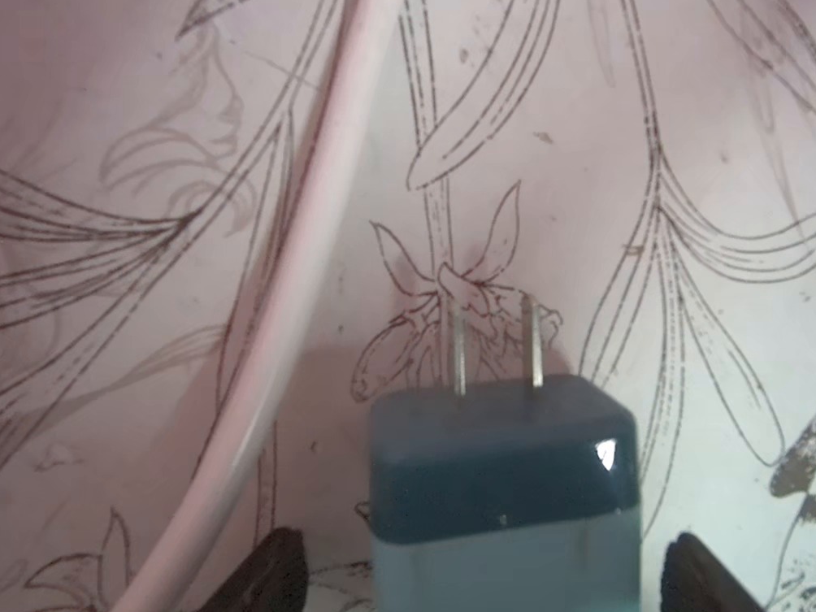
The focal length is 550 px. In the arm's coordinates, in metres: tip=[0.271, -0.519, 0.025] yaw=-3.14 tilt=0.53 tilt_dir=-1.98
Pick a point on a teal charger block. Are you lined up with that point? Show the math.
Teal charger block: pixel (505, 468)
Going straight down, the gripper lands at: (487, 562)
Offset right in the image ≈ -0.001 m
Offset up in the image ≈ 0.022 m
Image right, in the arm's axes = (cos(yaw), sin(yaw)) = (cos(-3.14), sin(-3.14)) = (-1.000, -0.002)
Image up, in the arm's axes = (-sin(yaw), cos(yaw)) = (0.002, -1.000)
Move = offset right · image right + offset up · image up = -0.001 · (-1.000, -0.002) + 0.022 · (0.002, -1.000) = (0.001, -0.022) m
Goal = tip + move = (0.271, -0.519) + (0.001, -0.022) = (0.272, -0.541) m
Length of the move = √(0.001² + (-0.022)²) = 0.022 m
Lined up (within 0.02 m)? 0.022 ≥ 0.02, so no
